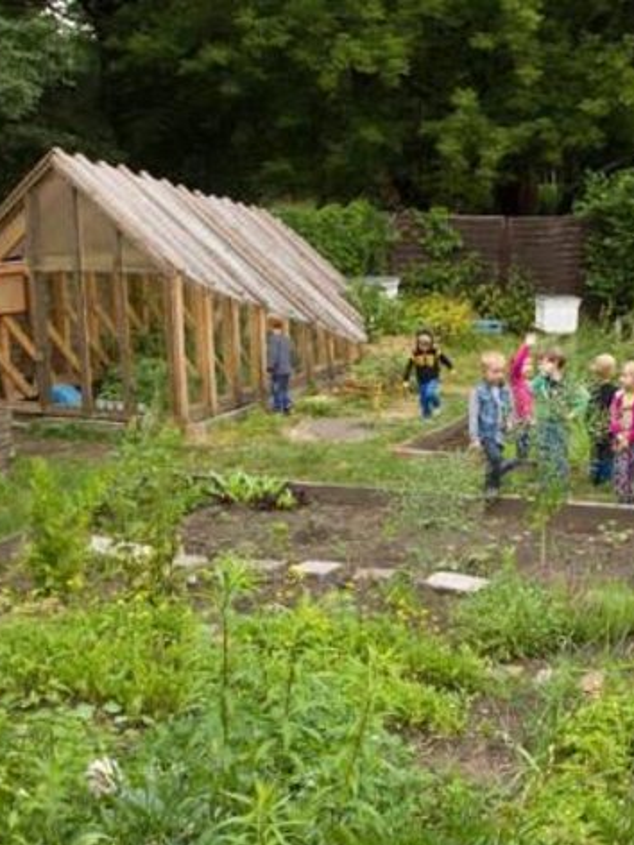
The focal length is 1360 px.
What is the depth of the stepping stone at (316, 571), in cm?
803.1
